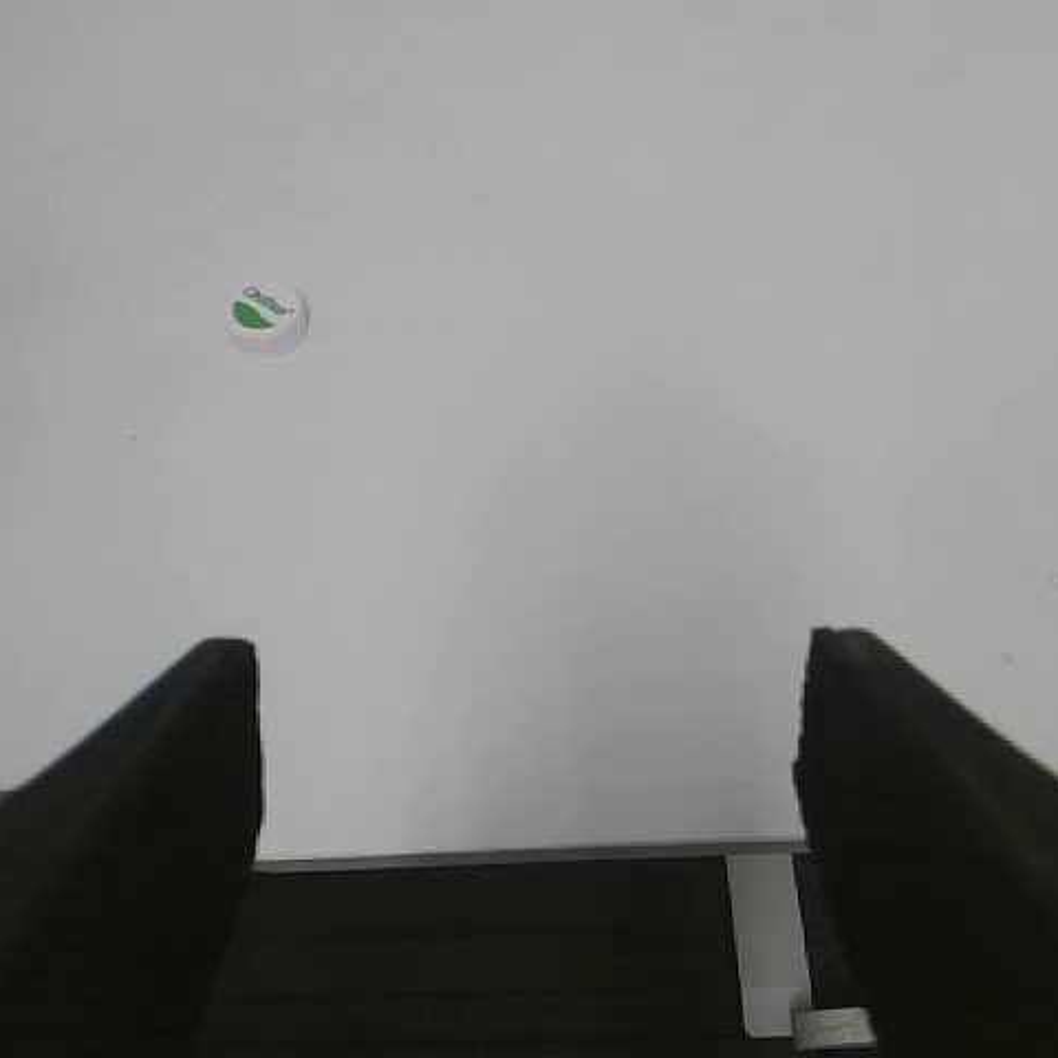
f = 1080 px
The white cap measures 31 mm across.
The camera is separated from the white cap by 444 mm.
